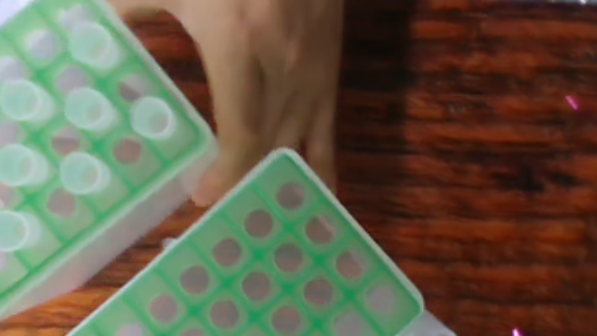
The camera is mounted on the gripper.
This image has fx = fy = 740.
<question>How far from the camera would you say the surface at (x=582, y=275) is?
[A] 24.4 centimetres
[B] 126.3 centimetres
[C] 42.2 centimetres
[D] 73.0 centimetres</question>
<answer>C</answer>
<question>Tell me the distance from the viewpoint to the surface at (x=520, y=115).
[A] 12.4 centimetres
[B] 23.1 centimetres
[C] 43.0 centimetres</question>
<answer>C</answer>
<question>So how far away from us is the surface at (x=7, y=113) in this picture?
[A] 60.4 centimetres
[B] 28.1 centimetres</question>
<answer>B</answer>
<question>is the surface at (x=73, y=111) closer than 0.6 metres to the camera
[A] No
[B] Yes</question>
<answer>B</answer>
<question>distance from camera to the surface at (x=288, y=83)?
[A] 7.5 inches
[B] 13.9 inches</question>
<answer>B</answer>
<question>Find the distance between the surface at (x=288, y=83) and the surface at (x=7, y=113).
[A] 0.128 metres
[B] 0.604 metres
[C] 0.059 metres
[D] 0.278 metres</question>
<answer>A</answer>
